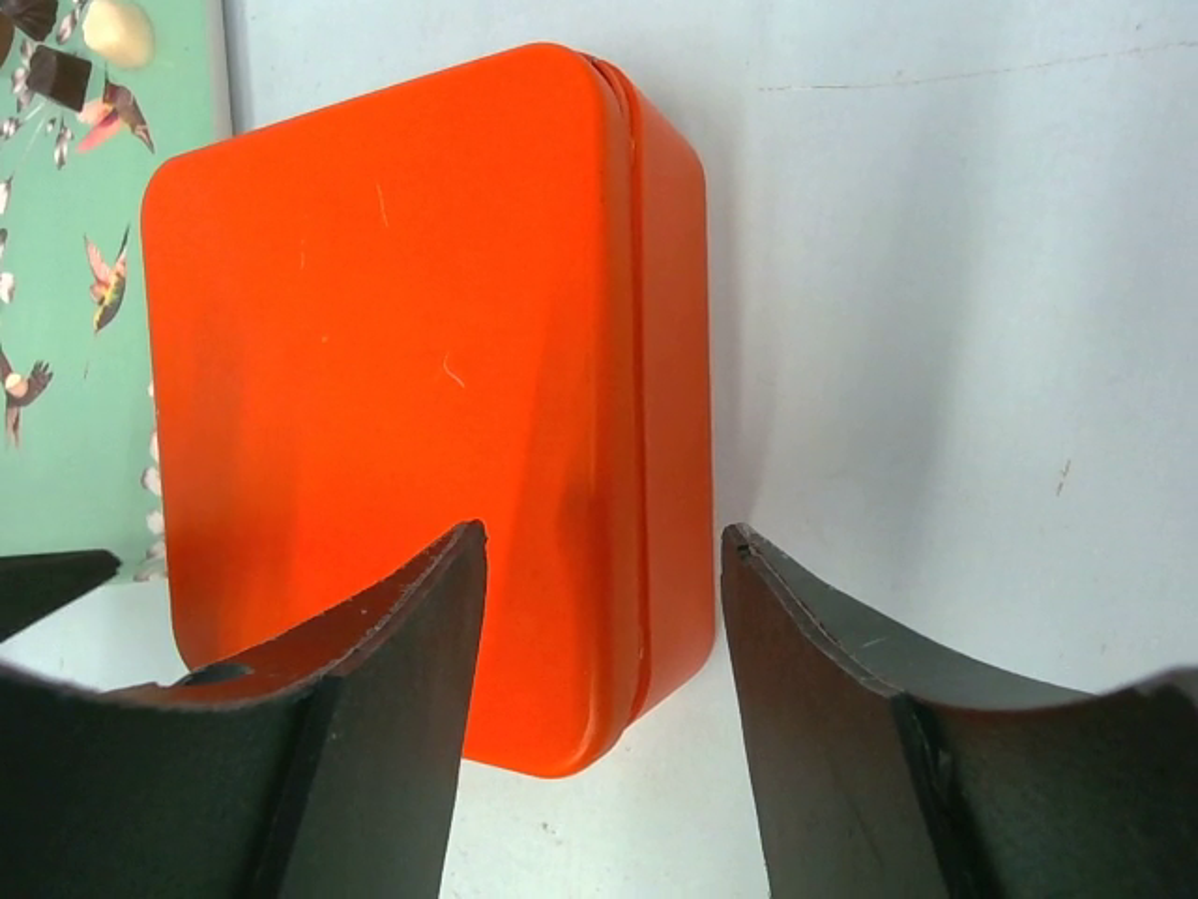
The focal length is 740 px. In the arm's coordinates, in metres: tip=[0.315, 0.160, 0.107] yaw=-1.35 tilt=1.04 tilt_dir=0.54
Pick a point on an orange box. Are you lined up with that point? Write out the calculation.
Orange box: at (425, 289)
Spot straight below the gripper: (735, 525)
Offset right in the picture ≈ -0.060 m
Offset up in the picture ≈ 0.064 m
Picture right, in the arm's axes = (cos(yaw), sin(yaw)) = (cos(-1.35), sin(-1.35)) = (0.219, -0.976)
Picture up, in the arm's axes = (-sin(yaw), cos(yaw)) = (0.976, 0.219)
Move = offset right * picture right + offset up * picture up = -0.060 * (0.219, -0.976) + 0.064 * (0.976, 0.219) = (0.049, 0.073) m
Goal = tip + move = (0.315, 0.160) + (0.049, 0.073) = (0.364, 0.233) m
Length of the move = sqrt(0.049^2 + 0.073^2) = 0.088 m
Lined up (within 0.02 m)? 0.088 >= 0.02, so no
